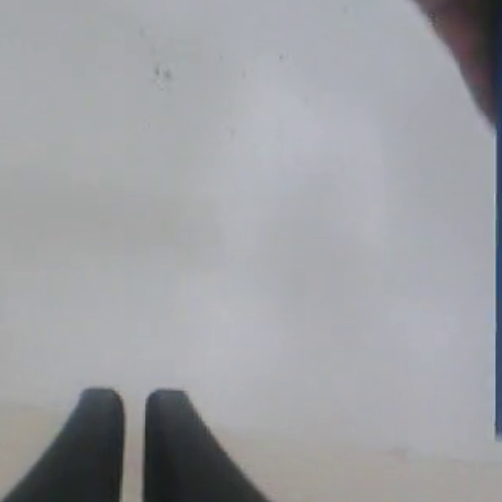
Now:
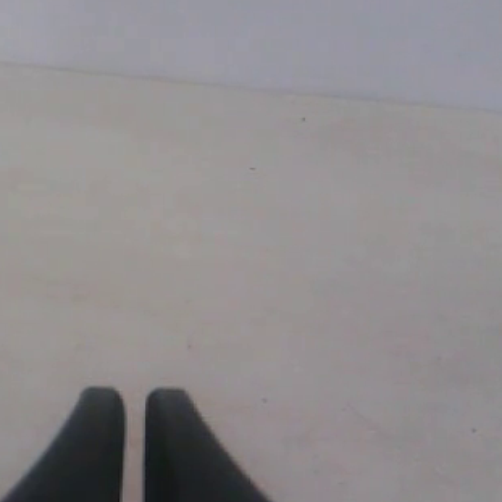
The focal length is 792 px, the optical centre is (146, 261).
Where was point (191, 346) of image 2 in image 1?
out of view
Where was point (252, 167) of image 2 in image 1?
hidden
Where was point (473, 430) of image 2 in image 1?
out of view
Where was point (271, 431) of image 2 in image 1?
out of view
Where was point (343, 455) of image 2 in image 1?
out of view
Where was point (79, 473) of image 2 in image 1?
on the gripper
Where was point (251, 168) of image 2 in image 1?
out of view
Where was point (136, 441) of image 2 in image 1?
on the gripper
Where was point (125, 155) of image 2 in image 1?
out of view
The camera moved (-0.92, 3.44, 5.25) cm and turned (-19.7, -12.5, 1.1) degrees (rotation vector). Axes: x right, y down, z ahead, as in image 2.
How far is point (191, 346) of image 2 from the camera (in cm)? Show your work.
In image 1: out of view, so can't triangulate
Depth: about 40.0 cm
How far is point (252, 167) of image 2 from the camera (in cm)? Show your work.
In image 1: hidden, so can't triangulate
Depth: about 56.2 cm
